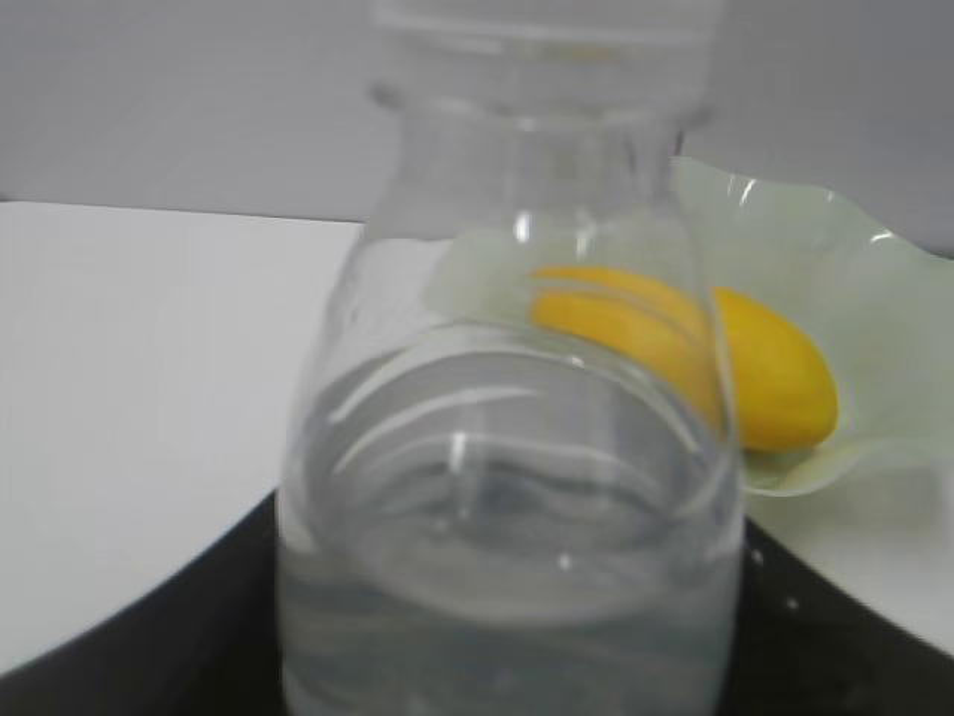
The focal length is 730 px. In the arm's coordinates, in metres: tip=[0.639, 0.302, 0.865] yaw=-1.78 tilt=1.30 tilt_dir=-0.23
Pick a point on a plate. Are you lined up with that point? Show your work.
Plate: pixel (878, 315)
Where the gripper would land if lowered straight down: below the picture
Gap right in the picture ≈ 0.175 m
Gap up in the picture ≈ 0.186 m
Picture right, in the arm's axes = (cos(yaw), sin(yaw)) = (cos(-1.78), sin(-1.78)) = (-0.208, -0.978)
Picture up, in the arm's axes = (-sin(yaw), cos(yaw)) = (0.978, -0.208)
Move = gap right · picture right + gap up · picture up = 0.175 · (-0.208, -0.978) + 0.186 · (0.978, -0.208) = (0.146, -0.210) m
Target = tip + move = (0.639, 0.302) + (0.146, -0.210) = (0.785, 0.092) m
Distance to move = √(0.146² + (-0.210)²) = 0.256 m
Lined up (within 0.02 m)? 0.256 ≥ 0.02, so no
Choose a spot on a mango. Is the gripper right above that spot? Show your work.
Mango: pixel (760, 367)
Where the gripper would land if lowered straight down: below the picture
Gap right in the picture ≈ 0.103 m
Gap up in the picture ≈ 0.130 m
Picture right, in the arm's axes = (cos(yaw), sin(yaw)) = (cos(-1.78), sin(-1.78)) = (-0.208, -0.978)
Picture up, in the arm's axes = (-sin(yaw), cos(yaw)) = (0.978, -0.208)
Move = gap right · picture right + gap up · picture up = 0.103 · (-0.208, -0.978) + 0.130 · (0.978, -0.208) = (0.106, -0.128) m
Target = tip + move = (0.639, 0.302) + (0.106, -0.128) = (0.745, 0.174) m
Distance to move = √(0.106² + (-0.128)²) = 0.166 m
Lined up (within 0.02 m)? 0.166 ≥ 0.02, so no
